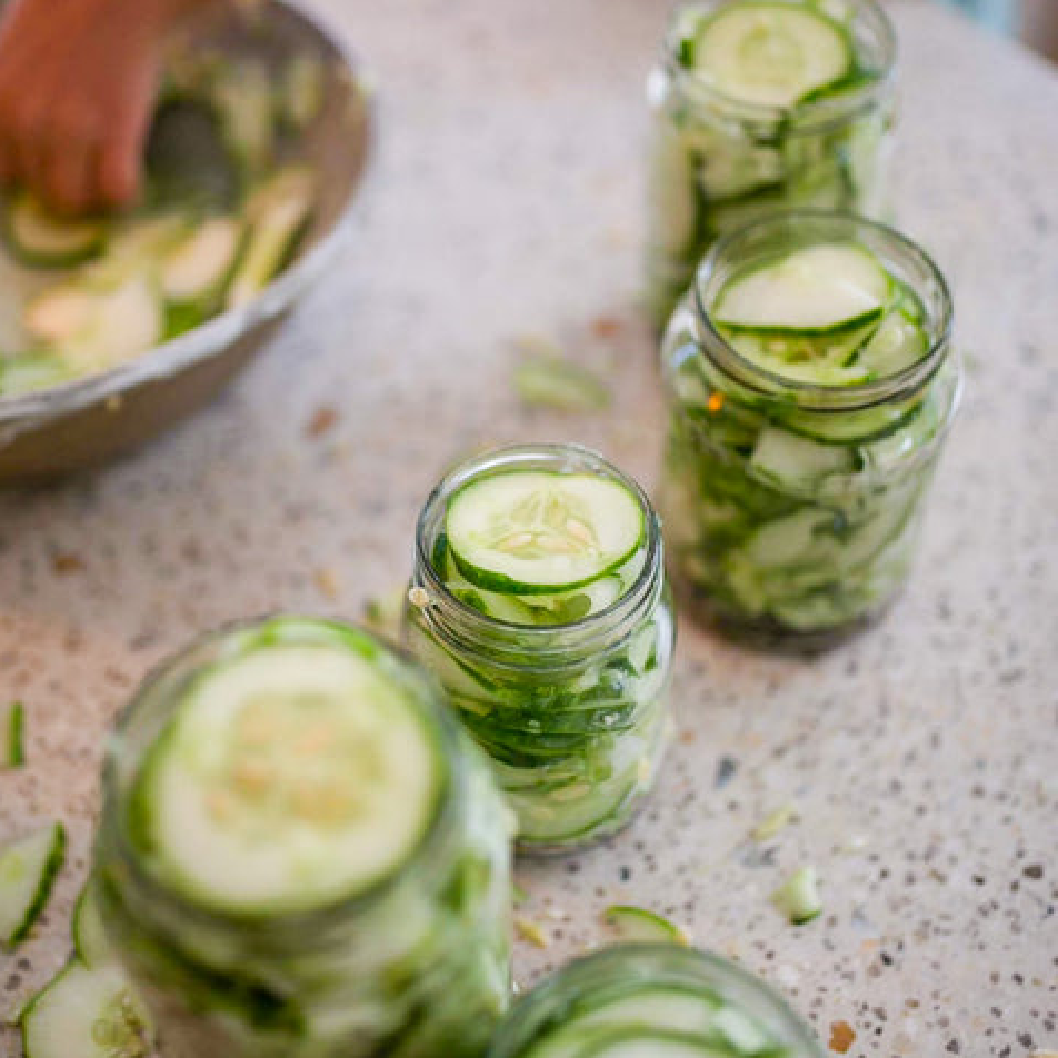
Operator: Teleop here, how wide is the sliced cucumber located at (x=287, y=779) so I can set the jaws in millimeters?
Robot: 55
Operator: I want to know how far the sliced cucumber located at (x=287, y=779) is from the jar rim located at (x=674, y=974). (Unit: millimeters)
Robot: 90
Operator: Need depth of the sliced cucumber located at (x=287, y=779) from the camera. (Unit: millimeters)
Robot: 416
